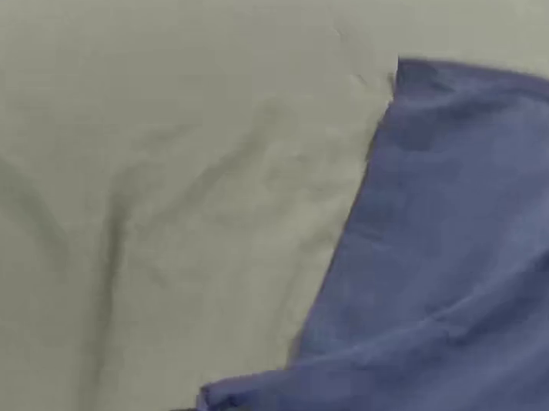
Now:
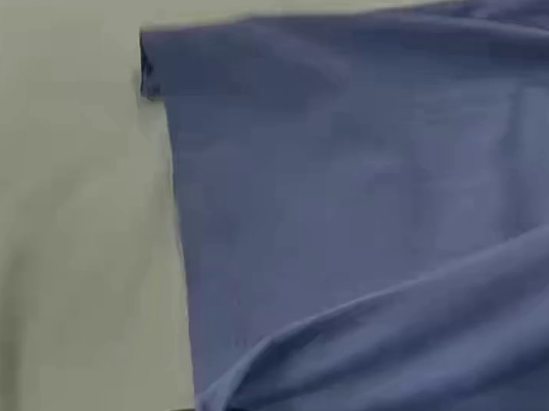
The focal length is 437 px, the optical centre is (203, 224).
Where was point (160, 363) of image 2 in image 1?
[256, 240]
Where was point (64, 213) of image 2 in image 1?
[176, 144]
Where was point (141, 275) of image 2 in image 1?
[242, 187]
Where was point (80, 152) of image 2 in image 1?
[189, 110]
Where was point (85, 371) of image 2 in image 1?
[192, 240]
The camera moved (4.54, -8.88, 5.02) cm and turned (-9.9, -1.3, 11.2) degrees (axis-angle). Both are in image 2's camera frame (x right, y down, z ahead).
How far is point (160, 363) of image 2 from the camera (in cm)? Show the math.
In image 1: (256, 240)
Lens distortion: too large to triangulate
Depth by eye ≈ 16.3 cm
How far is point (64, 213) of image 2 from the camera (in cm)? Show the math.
In image 1: (176, 144)
Lens distortion: small
Without the rotation = (176, 144) rotated by (9.9, 1.3, -11.2) degrees = (162, 70)
Shift in y = 70 - 213 = -143 px
Pixels from centre = 70 - 224 = -154 px
Depth = (focal length · move down - pixels from centre · move ahead) / shift = (437 · (-8.88) - (-154) · 5.02) / (-143) = (-3880.56 - (-773.08)) / (-143) = -3107.48 / (-143) = 21.7 cm
